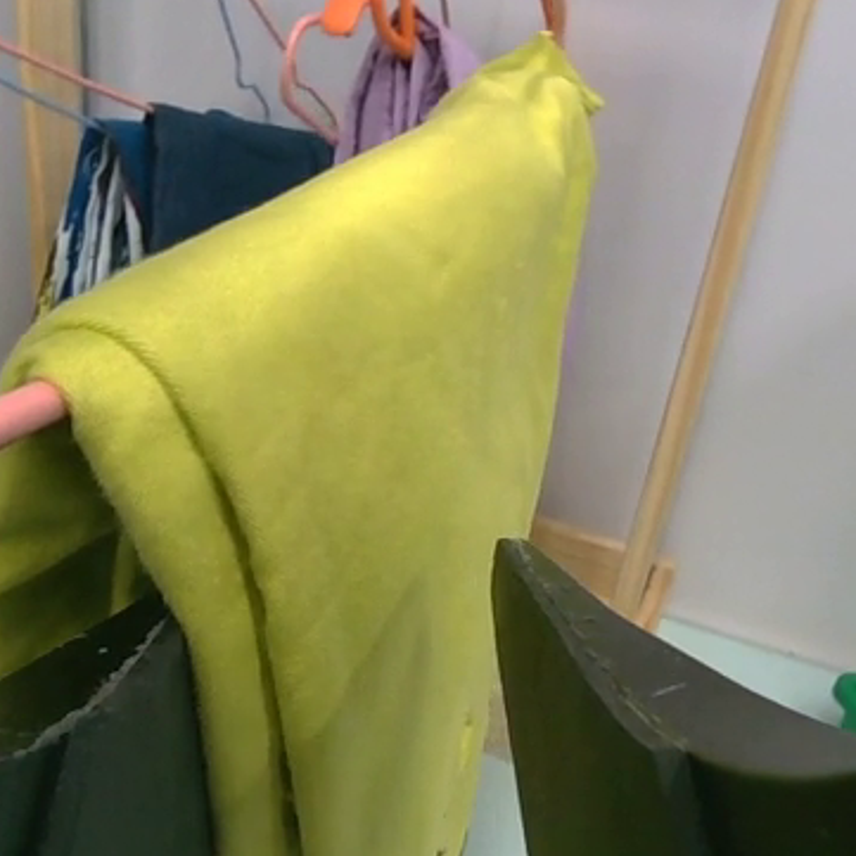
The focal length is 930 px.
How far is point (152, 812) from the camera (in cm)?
9.2
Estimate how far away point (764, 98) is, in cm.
49.2
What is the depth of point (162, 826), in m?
0.096
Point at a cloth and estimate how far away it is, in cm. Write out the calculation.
Pixel: (397, 93)
Edges: (339, 136), (449, 32)
Size in the image = sqrt((449 - 339)^2 + (136 - 32)^2) = 151 px
True size ≈ 6.7 cm
Depth = focal length * true size / size in the image = 930 * 6.7 / 151 = 41.3 cm
